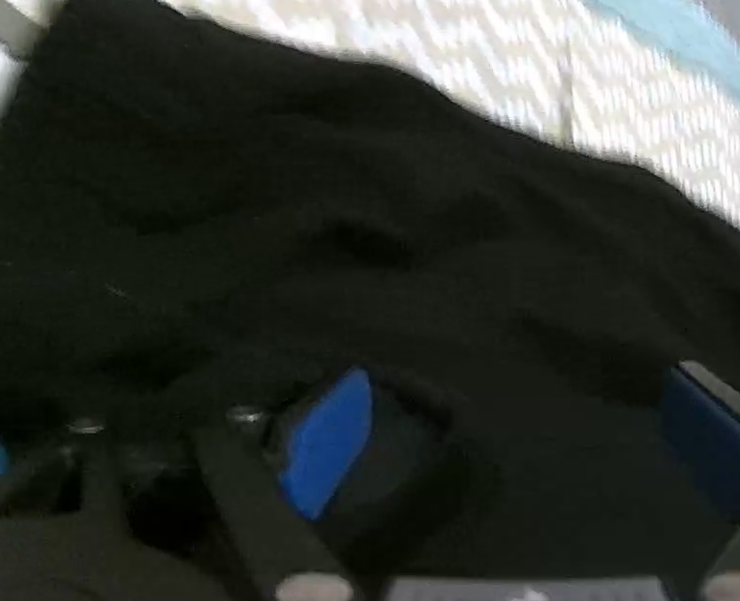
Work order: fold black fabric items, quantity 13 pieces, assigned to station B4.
When you look at this picture and think about how far things are from the camera, which would you say is nearer, the spot at (77,254) or the spot at (335,243)?
The spot at (77,254) is nearer the lens.
What is the distance between the spot at (482,66) and the spot at (188,151), measured point to point, in meters?
My estimate is 0.199 m.
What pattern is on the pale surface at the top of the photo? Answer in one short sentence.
It has a zigzag pattern in white and beige.
Determine the distance from the spot at (389,262) to the spot at (335,243). Answer in meters.
Best guess: 0.022 m.
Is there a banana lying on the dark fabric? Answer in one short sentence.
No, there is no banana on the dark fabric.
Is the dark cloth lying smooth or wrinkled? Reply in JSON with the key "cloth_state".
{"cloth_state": "wrinkled"}
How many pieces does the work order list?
13 pieces
